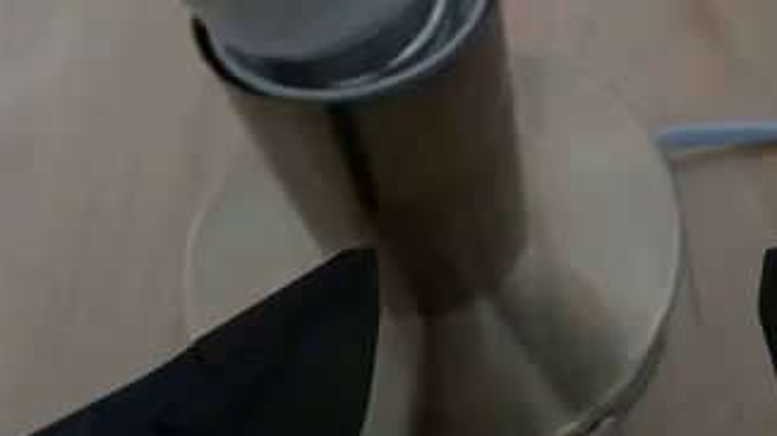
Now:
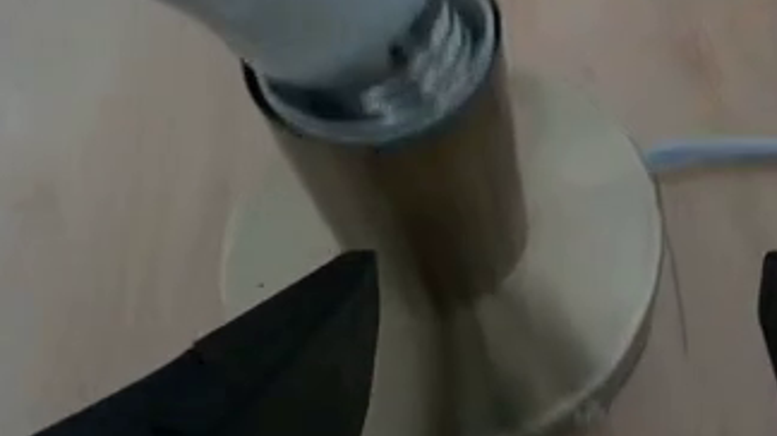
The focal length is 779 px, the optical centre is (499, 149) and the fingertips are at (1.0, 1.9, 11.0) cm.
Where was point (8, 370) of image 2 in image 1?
out of view
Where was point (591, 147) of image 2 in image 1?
[598, 130]
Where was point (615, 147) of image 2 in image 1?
[624, 129]
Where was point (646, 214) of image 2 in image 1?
[662, 203]
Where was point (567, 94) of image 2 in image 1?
[572, 72]
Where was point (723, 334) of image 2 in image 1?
[737, 338]
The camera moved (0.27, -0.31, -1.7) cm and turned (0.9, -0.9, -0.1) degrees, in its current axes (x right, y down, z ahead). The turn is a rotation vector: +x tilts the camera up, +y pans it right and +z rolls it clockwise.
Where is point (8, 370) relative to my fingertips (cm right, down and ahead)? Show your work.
Match in image 1: out of view, so can't triangulate
Estimated depth ≈ 17.0 cm
Right of the camera ≈ -10.9 cm
Down from the camera ≈ 4.9 cm
From the fingertips = (right, down, depth) − fingertips = (-10.9, 4.9, 17.0) − (1.0, 1.9, 11.0) = (-11.9, 3.0, 6.0) cm
Between the fingers? no
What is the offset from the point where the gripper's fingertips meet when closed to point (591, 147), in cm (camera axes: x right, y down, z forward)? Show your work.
Match in image 1: (598, 130)
Lens distortion: small, but the shift is too small to rely on once the turn is undone
Estimated depth ≈ 18.3 cm
Right of the camera = (x − centre x) × depth / focal length = (591 − 499) × 18.3 / 779 = 2.2 cm
Down from the camera = (y − centre y) × depth / focal length = (147 − 149) × 18.3 / 779 = 0.0 cm
From the fingertips = (right, down, depth) − fingertips = (2.2, 0.0, 18.3) − (1.0, 1.9, 11.0) = (1.2, -1.9, 7.3) cm
Between the fingers? no
